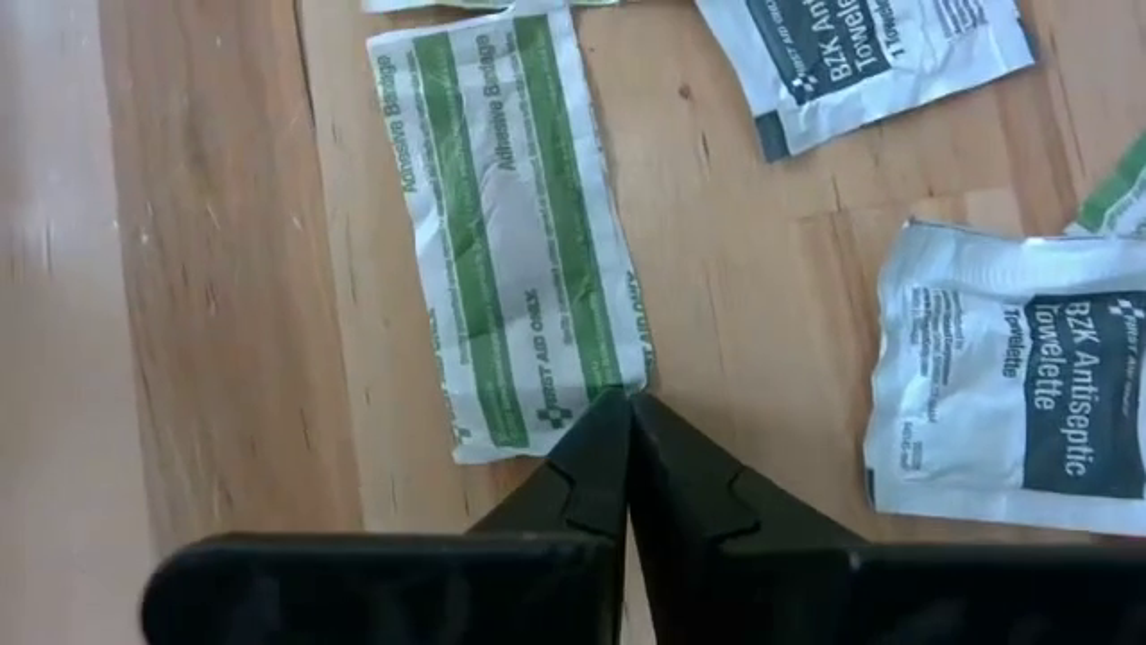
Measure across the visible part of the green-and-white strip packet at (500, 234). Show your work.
Actual size ~ 3.9 cm
Edge pixels: (418, 252), (613, 211)
Apparent size = sqrt((613 - 418)**2 + (252 - 211)**2) = 199 px
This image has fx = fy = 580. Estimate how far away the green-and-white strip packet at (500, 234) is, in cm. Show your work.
Distance = focal length * actual size / apparent size = 580 * 3.9 / 199 = 11.4 cm
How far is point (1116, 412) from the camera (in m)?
0.10
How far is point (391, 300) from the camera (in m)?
0.11
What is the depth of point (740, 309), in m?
0.11
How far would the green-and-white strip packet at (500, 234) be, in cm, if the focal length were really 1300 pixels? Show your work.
Distance = focal length * actual size / apparent size = 1300 * 3.9 / 199 = 25.5 cm
